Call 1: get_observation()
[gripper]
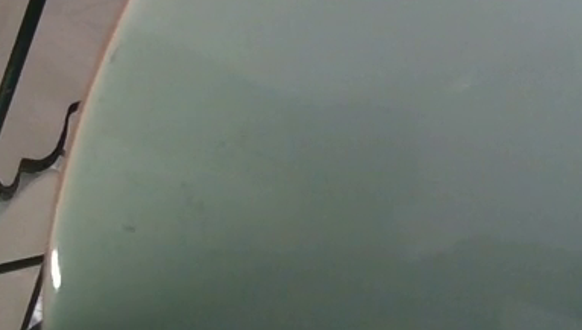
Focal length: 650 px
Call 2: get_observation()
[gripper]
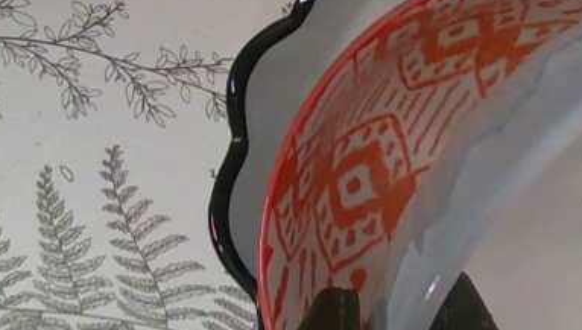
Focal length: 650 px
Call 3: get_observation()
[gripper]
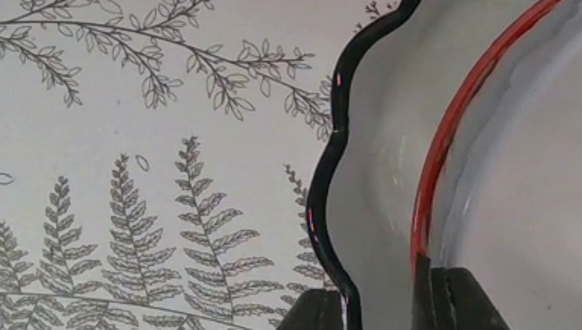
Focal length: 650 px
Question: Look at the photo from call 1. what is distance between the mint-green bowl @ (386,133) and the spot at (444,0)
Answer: 1.7 centimetres.

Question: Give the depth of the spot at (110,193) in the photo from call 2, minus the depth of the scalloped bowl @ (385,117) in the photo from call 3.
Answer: 3.6 centimetres.

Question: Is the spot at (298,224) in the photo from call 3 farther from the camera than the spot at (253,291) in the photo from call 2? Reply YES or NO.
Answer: YES.

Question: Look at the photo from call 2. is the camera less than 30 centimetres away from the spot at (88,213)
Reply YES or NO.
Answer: YES.

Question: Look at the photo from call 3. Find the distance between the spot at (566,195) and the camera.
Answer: 14.8 centimetres.

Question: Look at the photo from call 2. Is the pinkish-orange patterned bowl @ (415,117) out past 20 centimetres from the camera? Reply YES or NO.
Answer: NO.

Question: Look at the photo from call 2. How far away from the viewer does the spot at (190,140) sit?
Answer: 19.1 centimetres.

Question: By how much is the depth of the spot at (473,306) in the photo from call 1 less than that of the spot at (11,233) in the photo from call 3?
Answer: 12.0 centimetres.

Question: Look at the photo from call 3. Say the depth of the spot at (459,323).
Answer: 7.4 centimetres.

